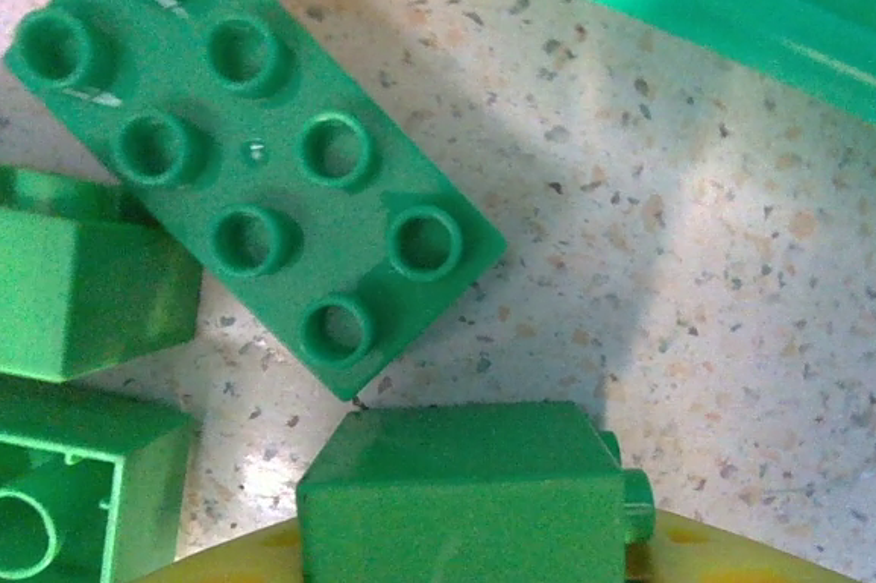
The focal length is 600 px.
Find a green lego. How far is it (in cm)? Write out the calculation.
Pixel: (167, 58)
Edge pixels: (168, 228), (336, 65)
Size in the image = √((336 − 168)² + (228 − 65)²) = 234 px
Physical size ≈ 3.1 cm
Depth = focal length × physical size ÷ size in the image = 600 × 3.1 ÷ 234 = 7.9 cm
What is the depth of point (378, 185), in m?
0.076
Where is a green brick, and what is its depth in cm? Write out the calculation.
Pixel: (94, 289)
Edge pixels: (94, 184), (94, 371)
Size in the image = 371 − 184 = 187 px
Physical size ≈ 2.3 cm
Depth = focal length × physical size ÷ size in the image = 600 × 2.3 ÷ 187 = 7.4 cm
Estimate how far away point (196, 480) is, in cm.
10.3
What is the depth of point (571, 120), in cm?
9.4
